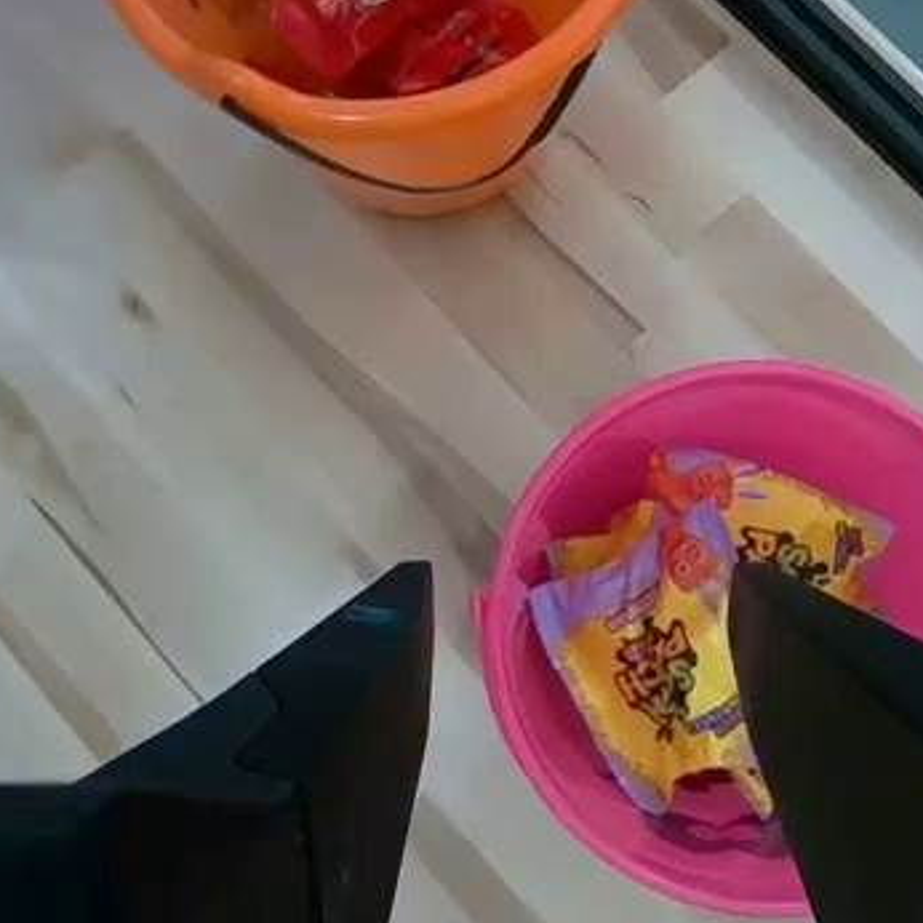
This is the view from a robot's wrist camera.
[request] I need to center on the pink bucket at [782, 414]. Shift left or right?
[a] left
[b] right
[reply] b
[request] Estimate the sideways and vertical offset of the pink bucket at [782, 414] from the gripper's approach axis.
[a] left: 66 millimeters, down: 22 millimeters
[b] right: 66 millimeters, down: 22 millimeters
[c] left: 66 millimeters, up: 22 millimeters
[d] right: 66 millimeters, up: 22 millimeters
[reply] b
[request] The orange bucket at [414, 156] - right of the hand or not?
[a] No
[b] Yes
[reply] a
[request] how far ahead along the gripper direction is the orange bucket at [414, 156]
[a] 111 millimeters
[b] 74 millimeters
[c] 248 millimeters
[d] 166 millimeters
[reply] d
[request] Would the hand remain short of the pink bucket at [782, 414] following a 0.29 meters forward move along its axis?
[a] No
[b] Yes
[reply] a
